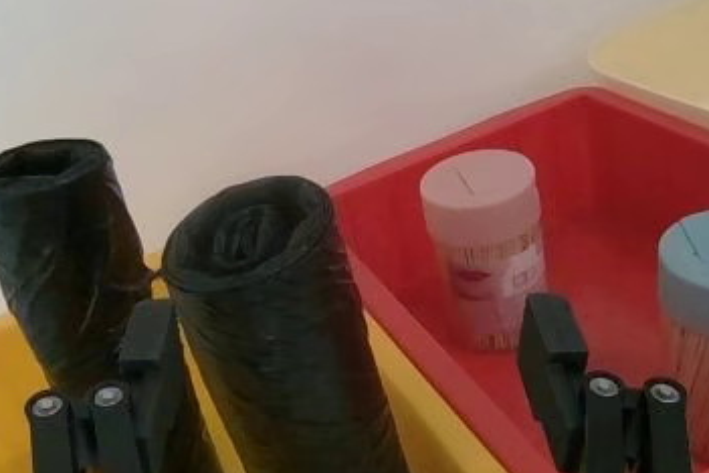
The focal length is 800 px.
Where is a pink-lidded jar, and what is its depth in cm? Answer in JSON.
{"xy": [479, 193], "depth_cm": 35.1}
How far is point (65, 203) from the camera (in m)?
0.249
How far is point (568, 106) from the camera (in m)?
0.454
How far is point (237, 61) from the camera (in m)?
0.449
